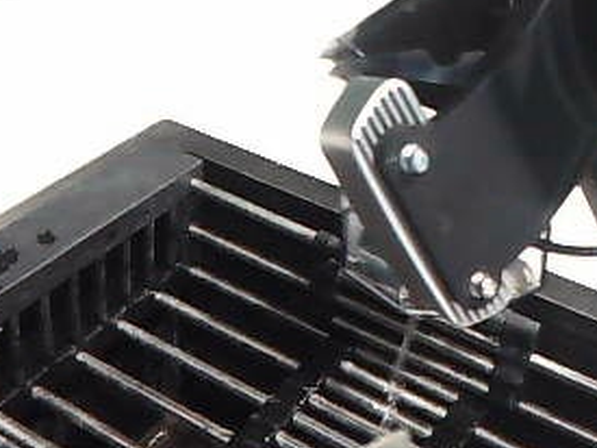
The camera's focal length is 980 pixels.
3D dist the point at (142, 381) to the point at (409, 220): 322 millimeters
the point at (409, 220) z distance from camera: 246 millimeters
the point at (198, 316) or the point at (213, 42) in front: The point at (198, 316)
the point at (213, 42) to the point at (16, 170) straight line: 210 millimeters
